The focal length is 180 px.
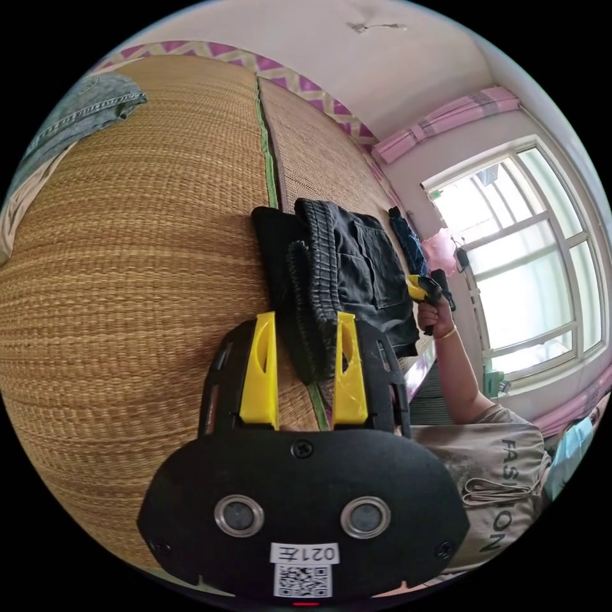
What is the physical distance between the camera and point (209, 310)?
22.6cm

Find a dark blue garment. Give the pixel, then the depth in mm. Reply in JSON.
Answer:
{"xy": [407, 237], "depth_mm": 1023}

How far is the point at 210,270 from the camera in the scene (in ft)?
0.783

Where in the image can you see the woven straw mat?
[127, 268]

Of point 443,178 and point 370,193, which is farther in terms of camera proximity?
point 443,178

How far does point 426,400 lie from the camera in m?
2.029

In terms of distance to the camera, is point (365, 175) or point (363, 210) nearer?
point (363, 210)

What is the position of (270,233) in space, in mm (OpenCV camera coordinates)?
(-67, -142, 299)

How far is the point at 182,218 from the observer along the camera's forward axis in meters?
0.218

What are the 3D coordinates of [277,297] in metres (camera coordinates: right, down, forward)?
(-0.050, -0.024, 0.289)

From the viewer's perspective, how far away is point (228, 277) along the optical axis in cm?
25.8

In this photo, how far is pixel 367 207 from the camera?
2.805 feet

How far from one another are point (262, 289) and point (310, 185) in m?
0.456

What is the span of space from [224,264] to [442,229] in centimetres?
206.9

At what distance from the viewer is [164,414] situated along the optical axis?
0.146 metres

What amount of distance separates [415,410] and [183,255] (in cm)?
295.7

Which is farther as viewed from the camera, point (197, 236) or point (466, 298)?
point (466, 298)

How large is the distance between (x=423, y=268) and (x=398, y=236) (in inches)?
11.70

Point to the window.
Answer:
(529,255)

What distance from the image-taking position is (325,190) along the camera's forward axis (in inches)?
22.88

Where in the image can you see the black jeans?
(366, 268)
